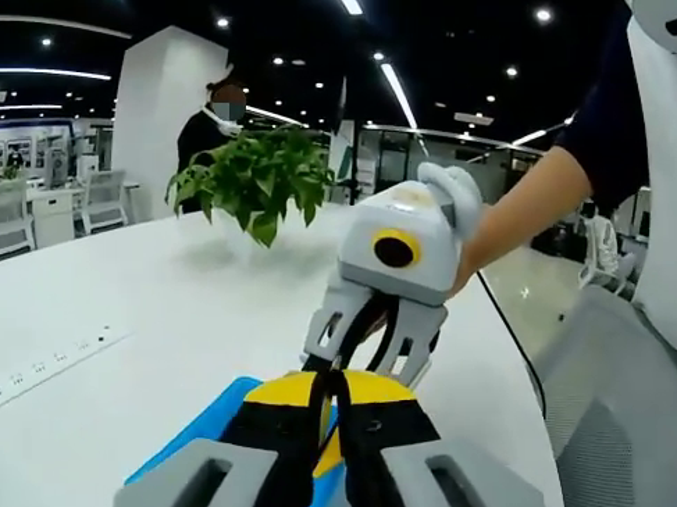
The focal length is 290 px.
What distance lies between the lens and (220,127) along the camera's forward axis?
1.307 metres

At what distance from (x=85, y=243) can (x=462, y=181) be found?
38.16 inches

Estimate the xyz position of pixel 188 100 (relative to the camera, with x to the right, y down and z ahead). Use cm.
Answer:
(-167.9, -170.7, 266.8)

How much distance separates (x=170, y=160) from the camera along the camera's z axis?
2.646 meters

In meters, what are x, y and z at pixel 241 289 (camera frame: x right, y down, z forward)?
(-0.186, 0.071, 0.541)

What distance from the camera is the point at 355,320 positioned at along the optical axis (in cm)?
18.4

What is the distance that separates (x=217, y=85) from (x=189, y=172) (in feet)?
3.500

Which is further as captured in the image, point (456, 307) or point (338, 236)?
point (338, 236)

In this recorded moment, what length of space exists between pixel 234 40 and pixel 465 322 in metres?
4.096

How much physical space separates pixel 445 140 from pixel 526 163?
1781 millimetres

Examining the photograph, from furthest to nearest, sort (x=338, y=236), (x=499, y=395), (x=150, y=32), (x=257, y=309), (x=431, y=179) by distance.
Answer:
1. (x=150, y=32)
2. (x=338, y=236)
3. (x=257, y=309)
4. (x=499, y=395)
5. (x=431, y=179)

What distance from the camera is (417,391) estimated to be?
1.052ft

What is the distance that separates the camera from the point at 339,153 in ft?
6.463

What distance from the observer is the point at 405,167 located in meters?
5.453

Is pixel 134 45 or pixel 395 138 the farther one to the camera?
pixel 395 138

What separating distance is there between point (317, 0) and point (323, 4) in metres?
0.105

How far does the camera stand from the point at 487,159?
5.088 m

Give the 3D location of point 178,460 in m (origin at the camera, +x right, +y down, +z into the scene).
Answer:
(-0.034, 0.046, 0.046)

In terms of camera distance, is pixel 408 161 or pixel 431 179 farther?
pixel 408 161

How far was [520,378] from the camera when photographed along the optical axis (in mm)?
333

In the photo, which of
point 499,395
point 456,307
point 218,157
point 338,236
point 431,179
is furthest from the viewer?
point 338,236

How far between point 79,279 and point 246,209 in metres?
0.414

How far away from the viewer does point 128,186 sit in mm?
2205
